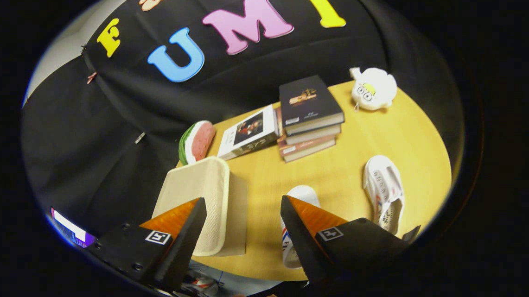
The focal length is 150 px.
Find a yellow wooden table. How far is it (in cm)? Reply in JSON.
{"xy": [351, 169], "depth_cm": 31.2}
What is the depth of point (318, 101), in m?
0.391
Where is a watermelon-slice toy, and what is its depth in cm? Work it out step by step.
Location: (197, 141)
Endpoints: (181, 136), (209, 148)
Size in the image = sqrt((209 - 181)**2 + (148 - 136)**2) = 30 px
True size ~ 14.3 cm
Distance from the camera = focal length * true size / size in the image = 150 * 14.3 / 30 = 71.5 cm
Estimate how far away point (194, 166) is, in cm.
37.4
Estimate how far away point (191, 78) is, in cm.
75.9
